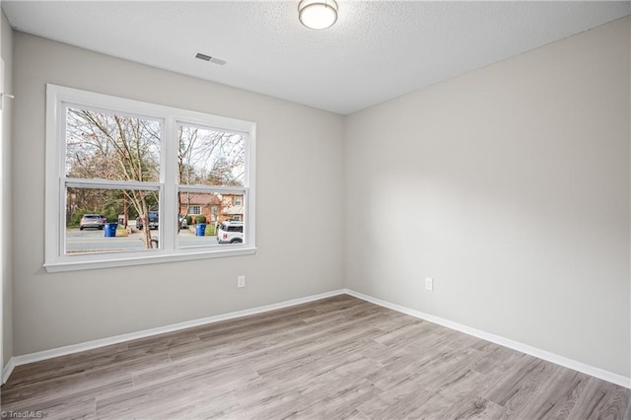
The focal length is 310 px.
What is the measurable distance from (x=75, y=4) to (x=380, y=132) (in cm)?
314

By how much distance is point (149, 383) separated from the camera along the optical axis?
2209 mm

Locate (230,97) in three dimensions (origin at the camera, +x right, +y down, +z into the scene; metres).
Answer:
(-0.96, -1.27, 3.51)

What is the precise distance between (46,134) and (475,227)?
3.86 m

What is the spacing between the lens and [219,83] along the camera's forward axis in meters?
3.42

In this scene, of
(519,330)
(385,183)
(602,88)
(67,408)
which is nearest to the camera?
(67,408)

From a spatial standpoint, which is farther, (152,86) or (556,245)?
(152,86)

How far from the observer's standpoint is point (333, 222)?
14.7 feet

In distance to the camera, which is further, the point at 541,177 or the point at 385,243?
the point at 385,243

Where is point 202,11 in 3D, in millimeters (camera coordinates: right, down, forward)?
(-790, -1391, 2180)

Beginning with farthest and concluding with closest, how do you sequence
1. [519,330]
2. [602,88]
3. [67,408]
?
[519,330] > [602,88] > [67,408]

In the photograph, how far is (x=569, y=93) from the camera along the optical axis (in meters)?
2.45

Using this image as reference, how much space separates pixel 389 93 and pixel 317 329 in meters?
2.79

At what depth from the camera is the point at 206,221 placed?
3.45 metres

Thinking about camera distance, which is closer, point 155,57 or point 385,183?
point 155,57

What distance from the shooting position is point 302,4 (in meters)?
2.06

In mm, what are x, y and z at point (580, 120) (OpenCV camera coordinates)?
(2033, -685, 2391)

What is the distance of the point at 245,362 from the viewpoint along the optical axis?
98.9 inches

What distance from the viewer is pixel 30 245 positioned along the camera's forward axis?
2.47 meters

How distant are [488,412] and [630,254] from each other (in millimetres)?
1504

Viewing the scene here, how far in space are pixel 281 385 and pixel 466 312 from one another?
1993mm

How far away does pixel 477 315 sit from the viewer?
9.93 ft

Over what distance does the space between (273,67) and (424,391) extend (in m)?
3.01
